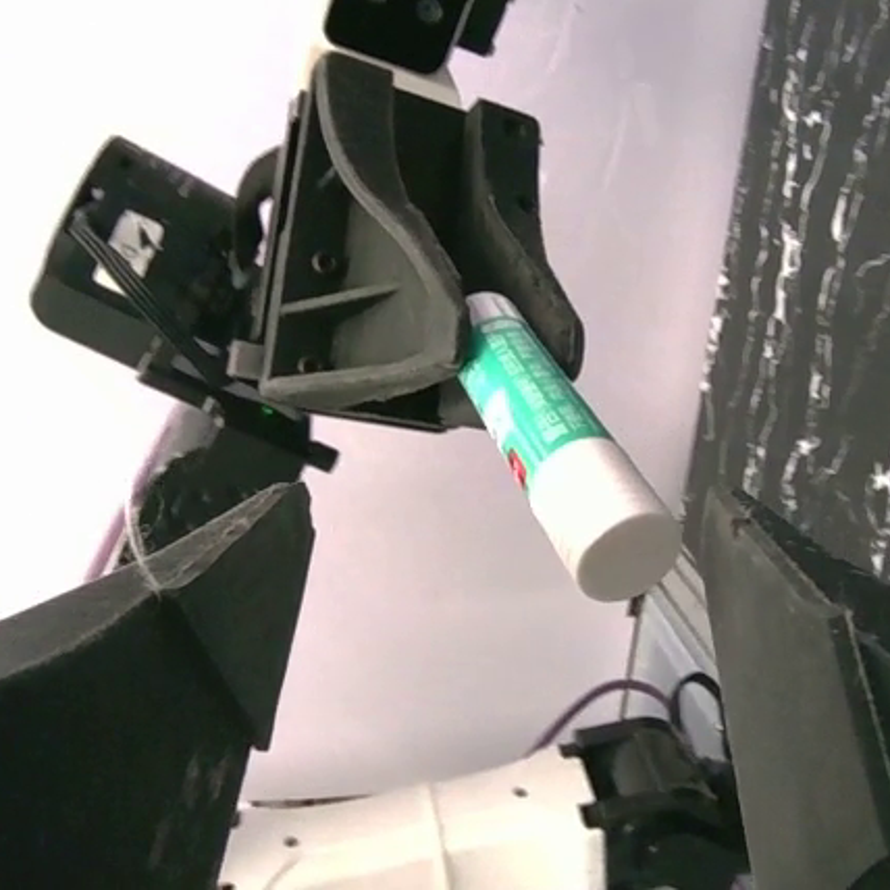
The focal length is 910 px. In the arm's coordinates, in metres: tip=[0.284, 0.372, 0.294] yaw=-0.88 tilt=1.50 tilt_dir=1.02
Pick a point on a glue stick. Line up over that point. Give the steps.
Glue stick: at (604, 516)
Going straight down, the gripper lands at: (557, 509)
Gap right in the picture ~ 0.008 m
Gap up in the picture ~ -0.003 m
Picture right, in the arm's axes = (cos(yaw), sin(yaw)) = (cos(-0.88), sin(-0.88)) = (0.637, -0.771)
Picture up, in the arm's axes = (-sin(yaw), cos(yaw)) = (0.771, 0.637)
Move = gap right * picture right + gap up * picture up = 0.008 * (0.637, -0.771) + (-0.003) * (0.771, 0.637) = (0.003, -0.008) m
Goal = tip + move = (0.284, 0.372) + (0.003, -0.008) = (0.287, 0.364) m
Distance to move = sqrt(0.003**2 + (-0.008)**2) = 0.009 m
Lined up to begin with (within 0.02 m)? 0.009 < 0.02, so yes
